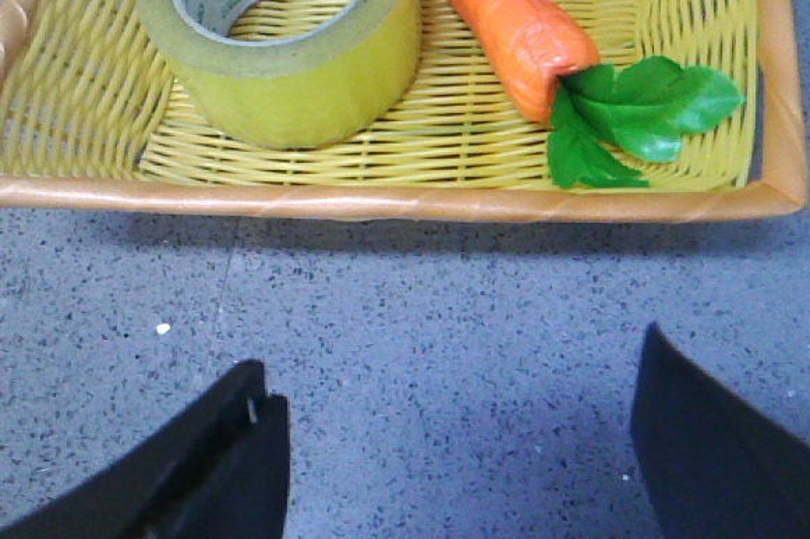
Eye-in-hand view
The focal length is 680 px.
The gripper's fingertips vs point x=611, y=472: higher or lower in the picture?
higher

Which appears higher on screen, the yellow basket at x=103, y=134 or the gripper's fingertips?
the yellow basket at x=103, y=134

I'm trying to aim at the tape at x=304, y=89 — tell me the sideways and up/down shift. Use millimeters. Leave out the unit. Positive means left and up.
(+56, +24)

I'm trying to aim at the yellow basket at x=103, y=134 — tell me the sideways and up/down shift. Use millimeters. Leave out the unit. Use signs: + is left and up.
(+142, +3)

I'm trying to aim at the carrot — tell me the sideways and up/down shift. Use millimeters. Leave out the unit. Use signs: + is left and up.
(-32, +39)

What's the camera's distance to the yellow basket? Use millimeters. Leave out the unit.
282

